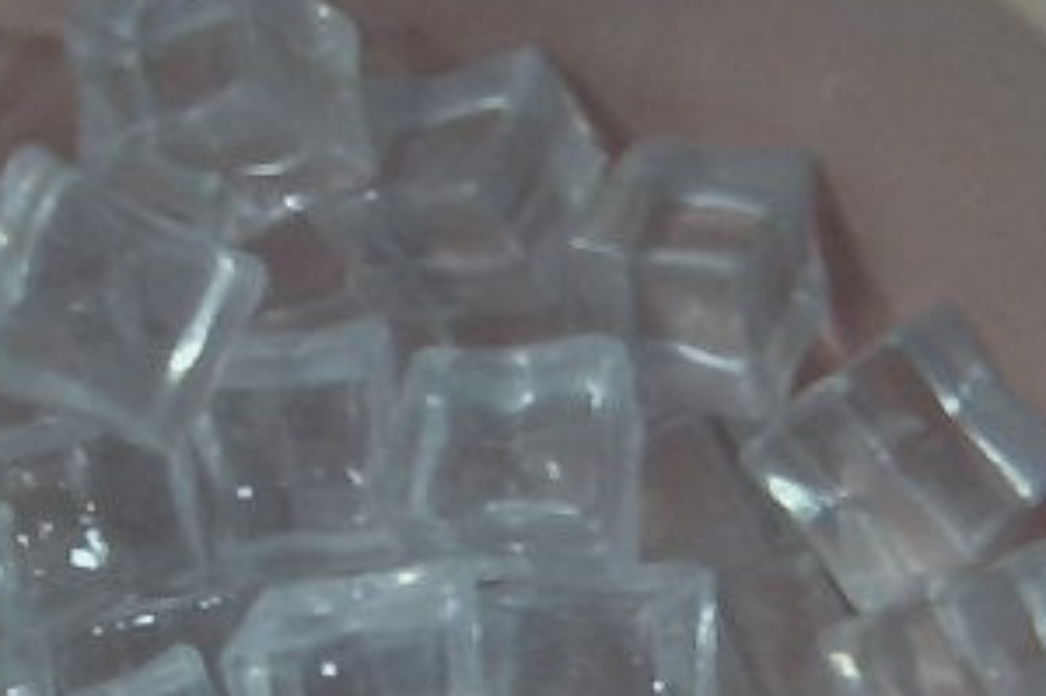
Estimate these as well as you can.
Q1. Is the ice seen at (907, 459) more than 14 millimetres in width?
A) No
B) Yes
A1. B)

